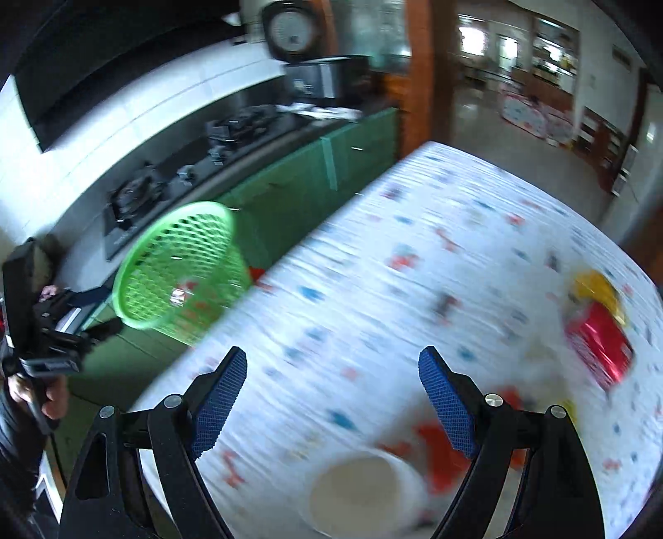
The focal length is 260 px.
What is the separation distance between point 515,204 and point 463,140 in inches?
91.02

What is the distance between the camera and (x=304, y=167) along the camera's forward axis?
69.9cm

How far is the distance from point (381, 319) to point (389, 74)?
39.04 inches

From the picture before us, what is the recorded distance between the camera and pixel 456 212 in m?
0.344

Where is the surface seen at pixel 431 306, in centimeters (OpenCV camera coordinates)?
(11.2, 2.7, 26.7)

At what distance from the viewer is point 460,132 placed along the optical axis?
212.0 centimetres

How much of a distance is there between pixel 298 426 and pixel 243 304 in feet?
0.532

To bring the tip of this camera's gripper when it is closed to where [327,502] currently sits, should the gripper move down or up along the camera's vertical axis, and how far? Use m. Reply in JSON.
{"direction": "down", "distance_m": 0.100}

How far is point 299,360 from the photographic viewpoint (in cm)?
25.6

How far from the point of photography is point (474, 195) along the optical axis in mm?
362

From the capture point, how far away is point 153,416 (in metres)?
0.060

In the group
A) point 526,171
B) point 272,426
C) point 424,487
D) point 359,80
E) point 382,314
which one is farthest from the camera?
point 526,171

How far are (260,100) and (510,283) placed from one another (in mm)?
1157

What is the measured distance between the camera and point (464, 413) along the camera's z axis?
0.068 meters

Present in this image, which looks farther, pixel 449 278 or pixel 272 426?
pixel 449 278

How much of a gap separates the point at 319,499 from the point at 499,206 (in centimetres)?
44.9

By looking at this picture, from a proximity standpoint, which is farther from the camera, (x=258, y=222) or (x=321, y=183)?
(x=321, y=183)

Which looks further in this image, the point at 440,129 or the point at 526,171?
the point at 526,171

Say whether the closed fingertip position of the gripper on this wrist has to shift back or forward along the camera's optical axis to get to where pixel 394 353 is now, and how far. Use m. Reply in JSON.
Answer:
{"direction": "forward", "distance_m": 0.116}

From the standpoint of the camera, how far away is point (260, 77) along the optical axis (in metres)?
0.827

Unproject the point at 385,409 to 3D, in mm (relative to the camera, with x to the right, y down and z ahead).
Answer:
(51, 119, 215)

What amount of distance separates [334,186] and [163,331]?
0.706 m

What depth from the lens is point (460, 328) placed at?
24.7cm

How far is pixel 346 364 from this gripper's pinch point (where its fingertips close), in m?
0.127

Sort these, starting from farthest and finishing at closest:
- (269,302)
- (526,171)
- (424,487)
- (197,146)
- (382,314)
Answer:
(526,171) > (197,146) > (269,302) > (382,314) > (424,487)

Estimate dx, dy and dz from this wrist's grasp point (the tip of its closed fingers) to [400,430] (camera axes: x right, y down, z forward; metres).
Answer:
(0.064, 0.100, 0.071)

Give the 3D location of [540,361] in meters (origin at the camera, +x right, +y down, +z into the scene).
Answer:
(0.236, 0.089, 0.203)
